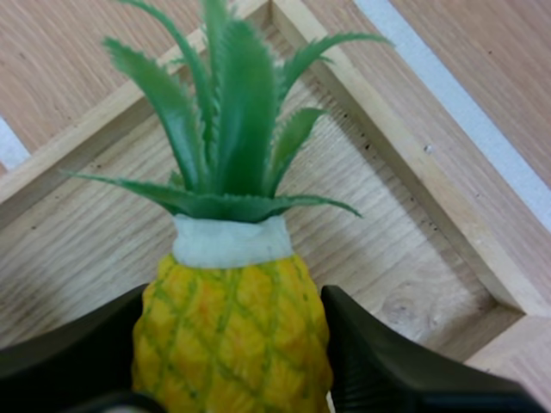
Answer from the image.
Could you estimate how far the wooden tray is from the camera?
The wooden tray has a depth from the camera of 132 mm.

